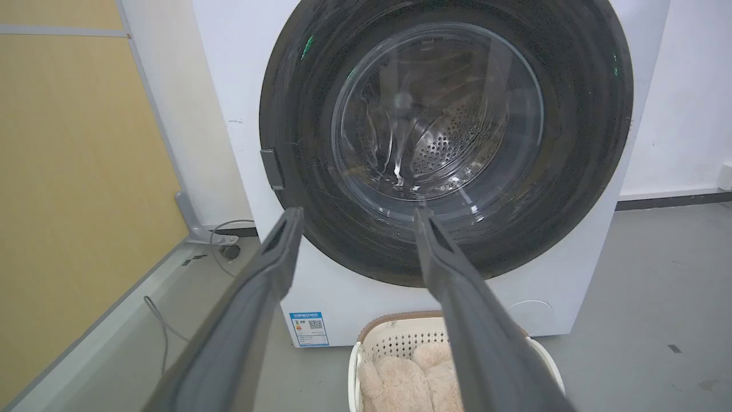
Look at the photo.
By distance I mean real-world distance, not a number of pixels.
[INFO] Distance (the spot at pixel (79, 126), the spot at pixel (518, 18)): 38 inches
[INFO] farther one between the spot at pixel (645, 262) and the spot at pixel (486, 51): the spot at pixel (645, 262)
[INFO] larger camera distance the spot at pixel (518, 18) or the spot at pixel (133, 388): the spot at pixel (133, 388)
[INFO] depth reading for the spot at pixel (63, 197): 25 inches
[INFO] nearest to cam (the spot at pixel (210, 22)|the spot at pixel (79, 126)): the spot at pixel (210, 22)
